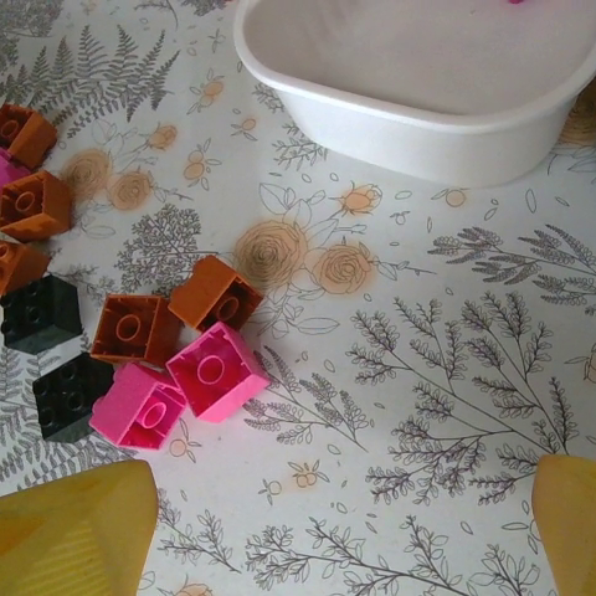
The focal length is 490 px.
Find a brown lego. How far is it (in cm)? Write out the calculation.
Location: (215, 294)
Edges: (192, 326), (237, 273)
Apparent span = sqrt((237 - 192)^2 + (326 - 273)^2) = 70 px
True span: about 3.0 cm
Distance = focal length * true span / apparent span = 490 * 3.0 / 70 = 21.0 cm
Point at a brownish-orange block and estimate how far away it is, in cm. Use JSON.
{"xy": [16, 129], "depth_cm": 30.2}
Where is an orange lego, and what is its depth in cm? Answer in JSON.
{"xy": [5, 266], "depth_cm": 26.7}
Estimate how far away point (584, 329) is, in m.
0.20
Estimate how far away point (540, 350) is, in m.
0.20
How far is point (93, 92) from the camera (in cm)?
33.2
